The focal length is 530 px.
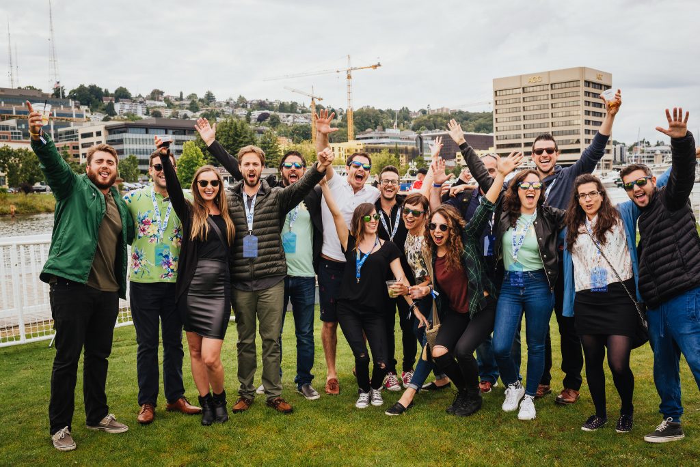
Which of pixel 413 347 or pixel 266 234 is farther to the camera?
pixel 413 347

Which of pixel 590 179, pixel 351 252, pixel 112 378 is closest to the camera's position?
pixel 590 179

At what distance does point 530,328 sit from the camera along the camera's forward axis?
4.60 m

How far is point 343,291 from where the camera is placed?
16.4 feet

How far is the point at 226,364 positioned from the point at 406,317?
8.63 ft

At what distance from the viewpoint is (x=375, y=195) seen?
560cm

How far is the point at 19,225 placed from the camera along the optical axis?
39219 mm

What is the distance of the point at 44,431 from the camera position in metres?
4.60

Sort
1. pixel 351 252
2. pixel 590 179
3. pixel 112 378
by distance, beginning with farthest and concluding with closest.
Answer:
pixel 112 378
pixel 351 252
pixel 590 179

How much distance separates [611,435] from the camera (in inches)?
163

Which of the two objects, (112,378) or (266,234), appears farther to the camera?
(112,378)

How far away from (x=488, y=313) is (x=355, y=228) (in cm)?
143

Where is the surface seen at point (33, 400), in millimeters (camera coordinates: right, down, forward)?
(-3242, 1714, 5402)

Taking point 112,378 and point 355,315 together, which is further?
point 112,378

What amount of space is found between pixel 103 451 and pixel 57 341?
0.94 metres

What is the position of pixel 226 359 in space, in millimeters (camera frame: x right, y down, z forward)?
(-1634, 1670, 6977)

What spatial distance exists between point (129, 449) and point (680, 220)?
15.0 feet

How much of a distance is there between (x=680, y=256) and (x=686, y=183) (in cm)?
53

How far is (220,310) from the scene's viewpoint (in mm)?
4488

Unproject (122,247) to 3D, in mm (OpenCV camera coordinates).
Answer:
(-1955, 121, 4531)

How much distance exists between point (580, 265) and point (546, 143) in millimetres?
1430

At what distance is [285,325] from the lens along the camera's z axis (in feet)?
29.1

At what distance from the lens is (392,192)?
5.37m
